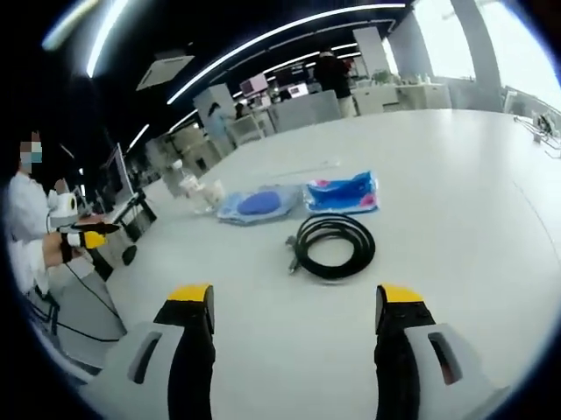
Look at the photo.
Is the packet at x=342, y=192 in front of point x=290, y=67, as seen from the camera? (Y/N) Y
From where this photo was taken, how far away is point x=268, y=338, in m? Roughly 0.175 m
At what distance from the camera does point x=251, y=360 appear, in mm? Roughly 153 mm
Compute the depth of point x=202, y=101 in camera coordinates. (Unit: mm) Roughly 4363 mm
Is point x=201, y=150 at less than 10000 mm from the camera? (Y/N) Y
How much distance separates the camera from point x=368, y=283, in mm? Roughly 194 mm
